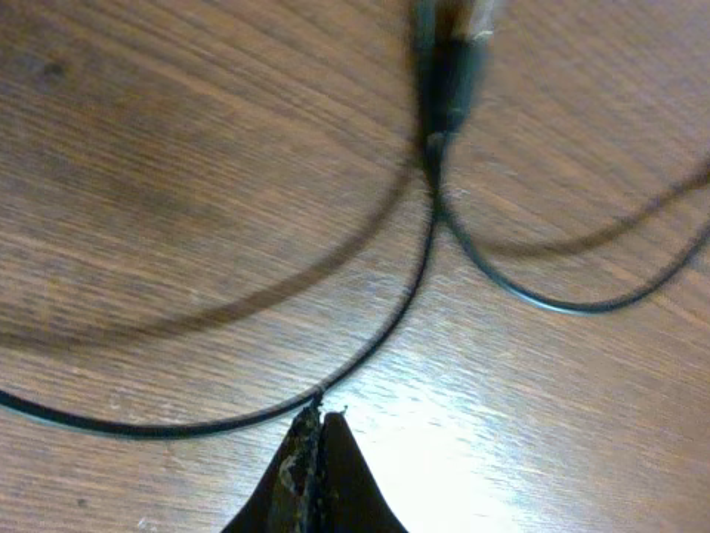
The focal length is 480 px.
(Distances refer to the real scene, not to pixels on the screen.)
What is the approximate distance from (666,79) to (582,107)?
0.122 ft

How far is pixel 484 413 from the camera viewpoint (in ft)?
0.596

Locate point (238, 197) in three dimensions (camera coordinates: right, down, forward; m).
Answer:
(-0.031, -0.018, 0.128)

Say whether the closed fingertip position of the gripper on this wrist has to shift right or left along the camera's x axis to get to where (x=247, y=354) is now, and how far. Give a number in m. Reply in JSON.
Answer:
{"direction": "left", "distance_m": 0.026}

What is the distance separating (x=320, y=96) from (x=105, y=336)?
0.086 metres

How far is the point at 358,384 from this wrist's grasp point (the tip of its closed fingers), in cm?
6.3

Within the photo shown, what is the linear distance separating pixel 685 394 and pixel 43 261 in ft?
0.851

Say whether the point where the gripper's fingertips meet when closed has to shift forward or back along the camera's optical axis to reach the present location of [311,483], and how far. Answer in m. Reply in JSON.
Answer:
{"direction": "back", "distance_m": 0.029}

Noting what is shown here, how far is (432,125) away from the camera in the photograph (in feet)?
0.467

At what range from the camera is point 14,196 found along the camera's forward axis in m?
0.108

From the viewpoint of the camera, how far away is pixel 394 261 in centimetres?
15.1

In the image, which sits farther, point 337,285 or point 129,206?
point 337,285

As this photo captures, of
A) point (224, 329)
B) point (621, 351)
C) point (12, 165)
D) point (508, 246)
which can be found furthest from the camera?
point (621, 351)

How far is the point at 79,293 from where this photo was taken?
0.391ft

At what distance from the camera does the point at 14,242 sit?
0.364 ft

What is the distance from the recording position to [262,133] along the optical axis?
126 millimetres

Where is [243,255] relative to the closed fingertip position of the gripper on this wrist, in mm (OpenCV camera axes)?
(-25, -37, 37)

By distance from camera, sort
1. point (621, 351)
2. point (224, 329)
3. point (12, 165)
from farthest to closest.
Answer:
point (621, 351)
point (224, 329)
point (12, 165)

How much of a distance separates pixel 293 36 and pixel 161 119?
4.0 cm

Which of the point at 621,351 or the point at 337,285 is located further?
the point at 621,351

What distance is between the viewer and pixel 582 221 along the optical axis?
17.4cm

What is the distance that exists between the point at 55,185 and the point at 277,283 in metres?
0.061

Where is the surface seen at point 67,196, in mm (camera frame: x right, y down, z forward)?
(-70, -17, 113)

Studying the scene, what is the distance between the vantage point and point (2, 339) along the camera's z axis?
0.378 feet

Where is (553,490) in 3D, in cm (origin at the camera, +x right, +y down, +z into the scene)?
(8.5, 9.6, 20.9)

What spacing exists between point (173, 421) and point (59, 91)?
0.092 meters

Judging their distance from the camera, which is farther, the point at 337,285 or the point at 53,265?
the point at 337,285
